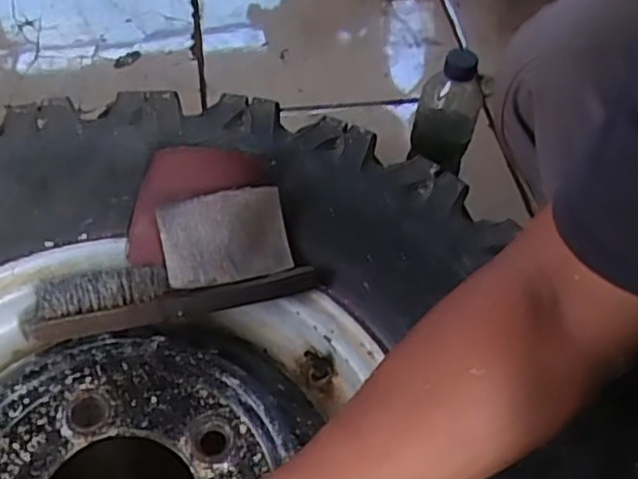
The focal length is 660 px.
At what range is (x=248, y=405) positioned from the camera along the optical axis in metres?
0.497

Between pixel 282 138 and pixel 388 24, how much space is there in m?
0.565

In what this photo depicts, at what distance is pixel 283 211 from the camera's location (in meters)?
0.546

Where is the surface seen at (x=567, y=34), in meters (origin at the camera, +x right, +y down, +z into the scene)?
(0.152, -0.125, 0.406)

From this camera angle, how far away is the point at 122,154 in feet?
1.875

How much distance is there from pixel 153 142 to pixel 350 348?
0.252m

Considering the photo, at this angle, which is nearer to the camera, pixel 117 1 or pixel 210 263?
pixel 210 263

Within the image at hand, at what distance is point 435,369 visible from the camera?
0.338 m

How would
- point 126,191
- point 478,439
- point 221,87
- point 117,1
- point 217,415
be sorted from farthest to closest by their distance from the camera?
point 117,1
point 221,87
point 126,191
point 217,415
point 478,439

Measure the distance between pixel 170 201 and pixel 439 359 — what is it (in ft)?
0.972

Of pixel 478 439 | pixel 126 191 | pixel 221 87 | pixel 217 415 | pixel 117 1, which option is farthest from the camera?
pixel 117 1

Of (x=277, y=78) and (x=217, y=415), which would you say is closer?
(x=217, y=415)

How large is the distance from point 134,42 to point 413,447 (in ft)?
2.914

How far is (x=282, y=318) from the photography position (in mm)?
552

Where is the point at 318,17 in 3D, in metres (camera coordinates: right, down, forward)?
(-0.001, -0.341, 1.022)

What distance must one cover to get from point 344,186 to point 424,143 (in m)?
0.190

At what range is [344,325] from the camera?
1.745 feet

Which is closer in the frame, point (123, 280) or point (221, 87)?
point (123, 280)

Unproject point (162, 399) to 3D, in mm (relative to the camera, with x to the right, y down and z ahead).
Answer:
(-120, 123, 511)

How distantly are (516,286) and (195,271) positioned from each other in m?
0.281

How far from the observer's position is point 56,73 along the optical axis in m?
0.943

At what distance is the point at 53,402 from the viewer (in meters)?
0.503

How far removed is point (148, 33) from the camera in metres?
1.053
